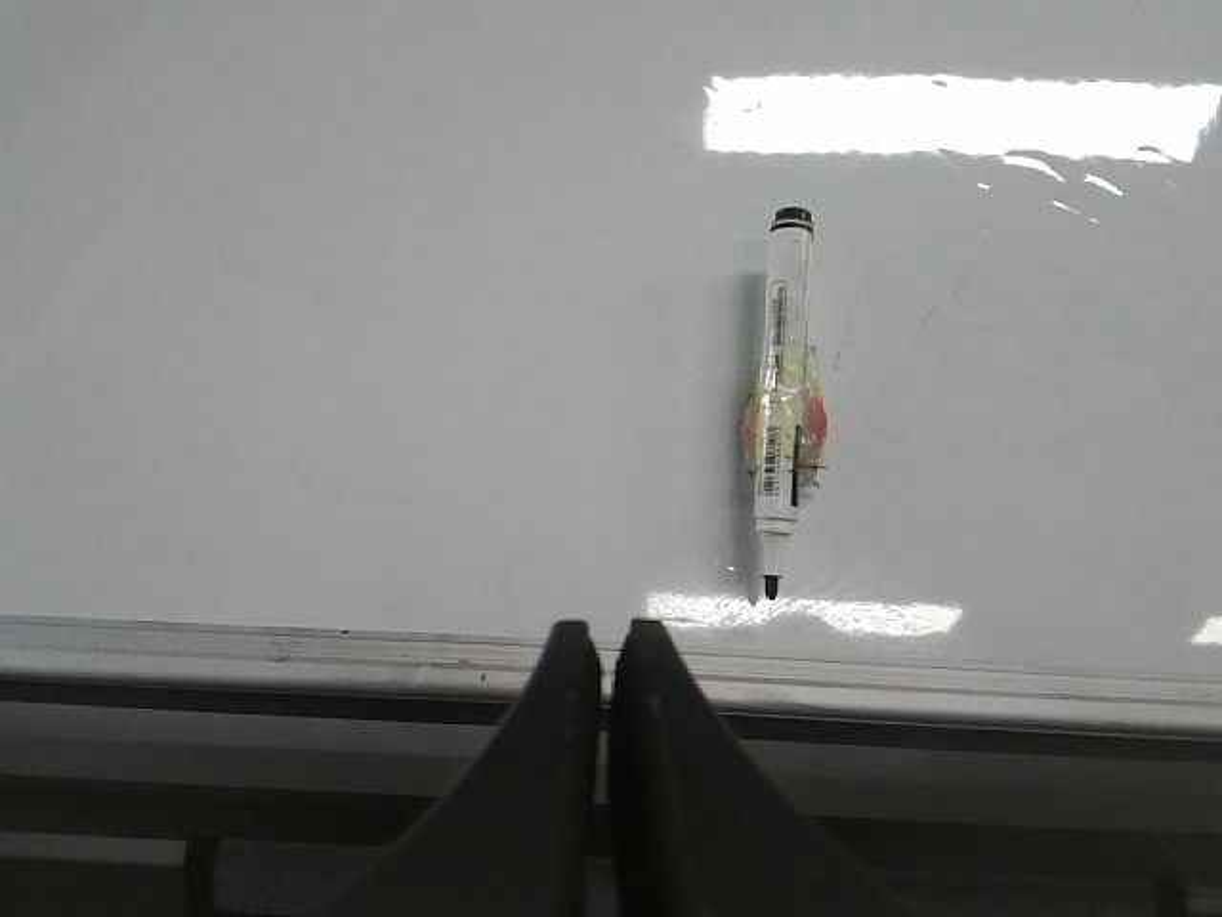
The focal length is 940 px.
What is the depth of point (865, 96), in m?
0.38
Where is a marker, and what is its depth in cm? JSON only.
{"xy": [783, 390], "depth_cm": 32.0}
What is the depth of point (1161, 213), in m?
0.37
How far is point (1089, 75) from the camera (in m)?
0.39
